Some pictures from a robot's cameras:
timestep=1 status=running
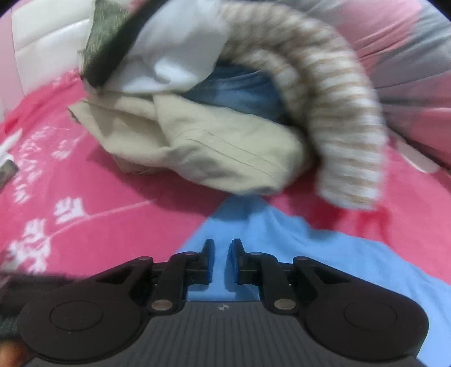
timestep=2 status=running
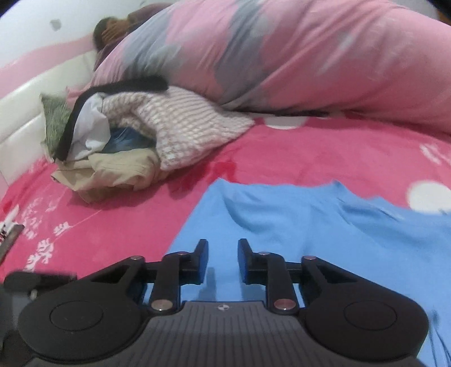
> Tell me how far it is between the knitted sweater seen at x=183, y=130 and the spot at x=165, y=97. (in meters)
0.077
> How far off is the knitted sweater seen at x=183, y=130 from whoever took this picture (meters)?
0.299
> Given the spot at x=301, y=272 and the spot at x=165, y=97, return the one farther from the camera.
spot at x=165, y=97
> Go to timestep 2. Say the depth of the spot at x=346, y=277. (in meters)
0.072
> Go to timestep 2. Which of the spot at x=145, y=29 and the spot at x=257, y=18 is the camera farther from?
spot at x=145, y=29
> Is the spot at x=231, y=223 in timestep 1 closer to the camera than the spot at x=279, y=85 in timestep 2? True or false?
true
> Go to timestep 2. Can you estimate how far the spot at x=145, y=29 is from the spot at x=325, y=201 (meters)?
0.533
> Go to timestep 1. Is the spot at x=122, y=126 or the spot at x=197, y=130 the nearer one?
spot at x=197, y=130
